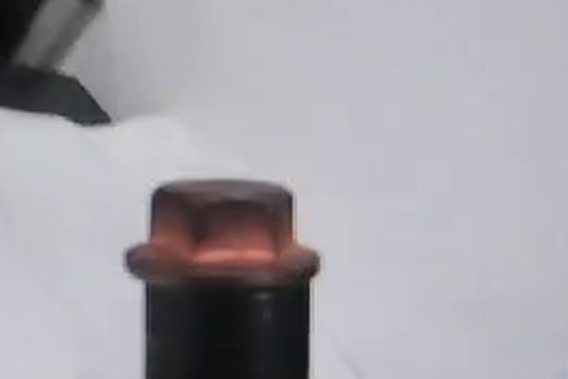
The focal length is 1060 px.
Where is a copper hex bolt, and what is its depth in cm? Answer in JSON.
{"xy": [222, 231], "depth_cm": 10.8}
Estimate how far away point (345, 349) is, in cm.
75.8
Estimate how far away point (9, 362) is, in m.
0.48
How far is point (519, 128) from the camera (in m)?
0.70
